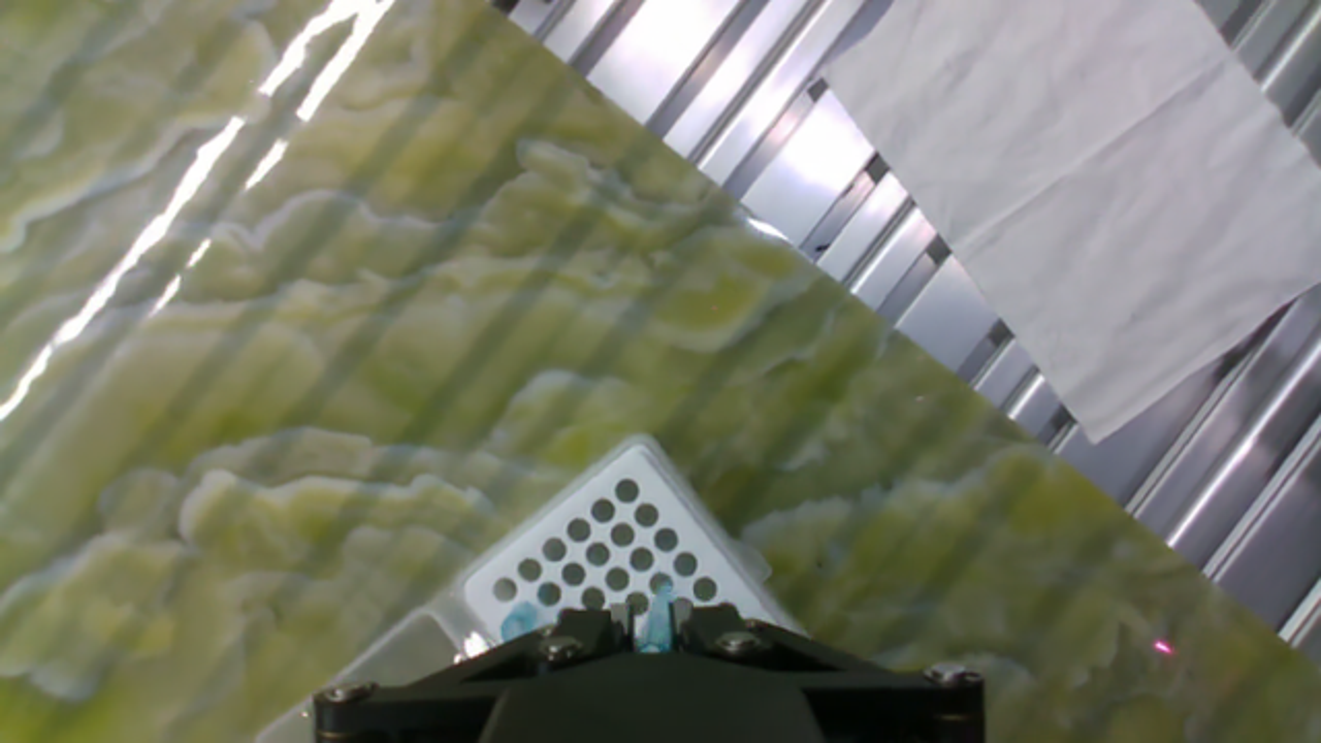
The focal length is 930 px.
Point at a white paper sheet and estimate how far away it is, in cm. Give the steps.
Position in the image: (1088, 147)
Edge pixels: (954, 254), (1230, 51)
Apparent size = √((1230 - 954)² + (254 - 51)²) = 343 px
Real size ≈ 13.7 cm
Depth = focal length · real size / apparent size = 930 · 13.7 / 343 = 37.1 cm
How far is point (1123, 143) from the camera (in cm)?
37.2
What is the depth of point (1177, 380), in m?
0.369
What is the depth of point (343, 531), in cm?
36.8
